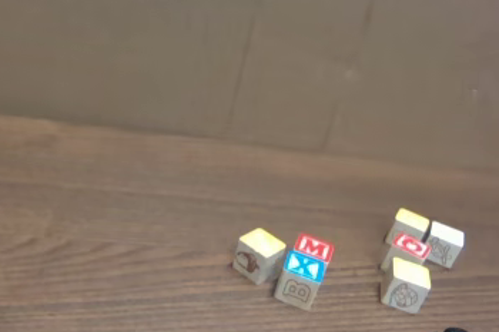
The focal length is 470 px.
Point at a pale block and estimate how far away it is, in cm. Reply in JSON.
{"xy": [407, 279], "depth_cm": 37.1}
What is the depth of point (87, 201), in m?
0.44
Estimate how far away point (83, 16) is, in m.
0.55
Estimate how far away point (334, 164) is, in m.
0.62
